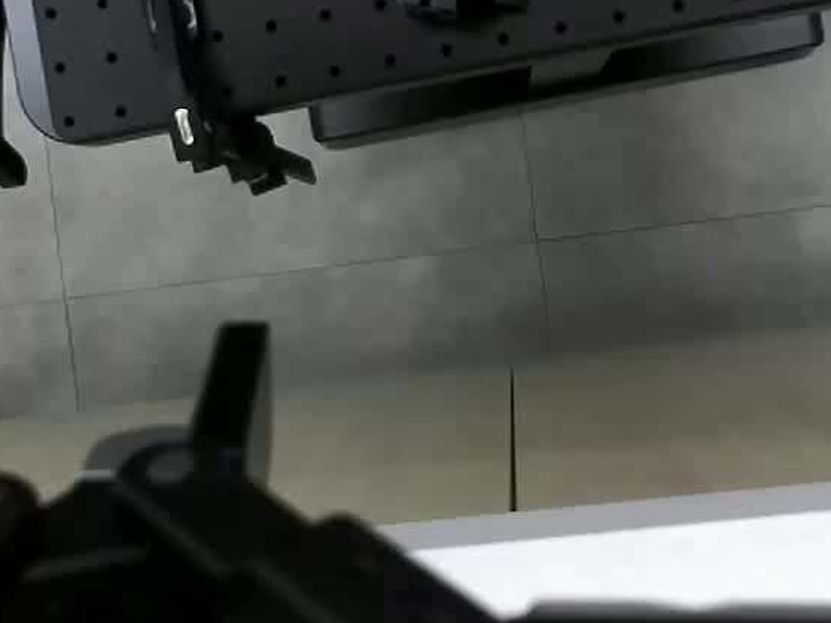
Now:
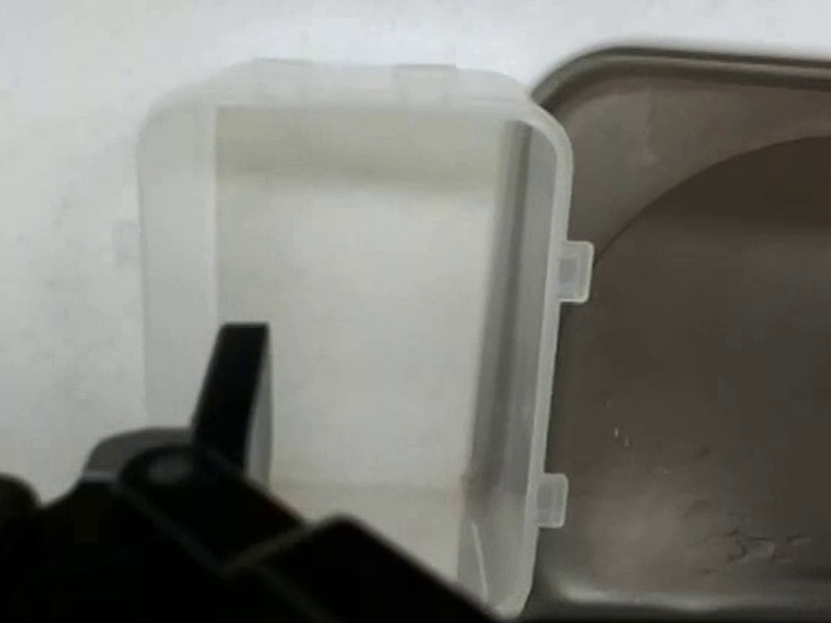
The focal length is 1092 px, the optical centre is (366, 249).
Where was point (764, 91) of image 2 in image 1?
out of view
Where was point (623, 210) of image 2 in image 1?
out of view
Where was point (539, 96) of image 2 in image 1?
out of view
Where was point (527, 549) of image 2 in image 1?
out of view
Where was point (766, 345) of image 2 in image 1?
out of view
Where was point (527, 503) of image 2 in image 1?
out of view
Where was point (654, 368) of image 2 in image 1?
out of view
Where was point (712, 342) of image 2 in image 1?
out of view
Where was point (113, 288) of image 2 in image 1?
out of view
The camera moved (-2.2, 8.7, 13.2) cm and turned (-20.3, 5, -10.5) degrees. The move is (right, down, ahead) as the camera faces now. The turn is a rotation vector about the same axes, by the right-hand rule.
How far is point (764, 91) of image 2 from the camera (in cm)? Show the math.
Match in image 1: out of view, so can't triangulate
Depth by eye ≈ 37.6 cm
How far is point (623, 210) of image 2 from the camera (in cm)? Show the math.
Match in image 1: out of view, so can't triangulate
Depth by eye ≈ 40.2 cm
